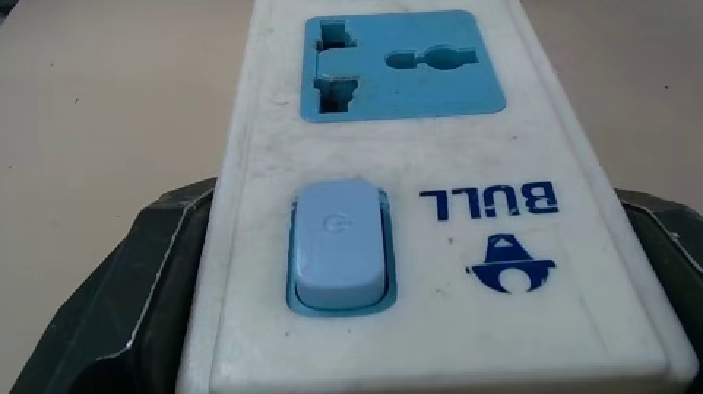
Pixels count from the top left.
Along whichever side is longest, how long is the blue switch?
16 millimetres
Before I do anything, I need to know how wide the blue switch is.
11 millimetres
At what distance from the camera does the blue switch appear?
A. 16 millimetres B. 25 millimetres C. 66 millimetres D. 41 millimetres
C
